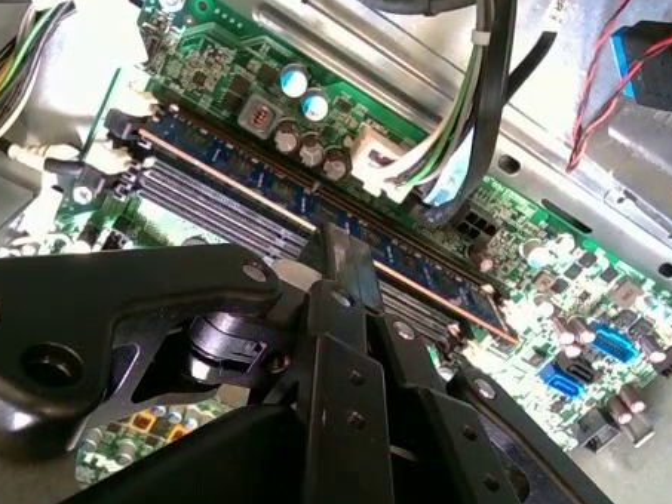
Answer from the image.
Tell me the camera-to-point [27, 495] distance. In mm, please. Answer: about 60 millimetres
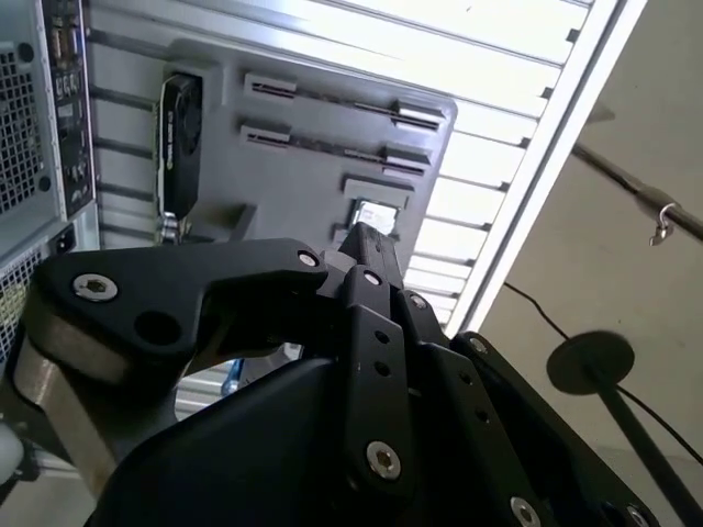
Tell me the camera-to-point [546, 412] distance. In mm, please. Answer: about 99 millimetres
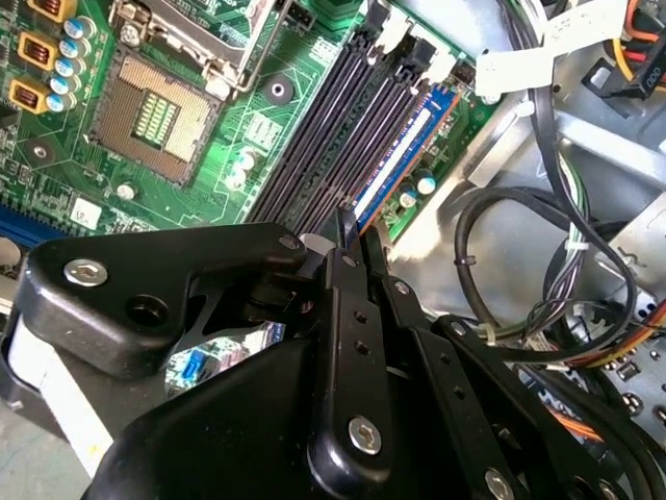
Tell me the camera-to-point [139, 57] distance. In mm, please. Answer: about 156 millimetres
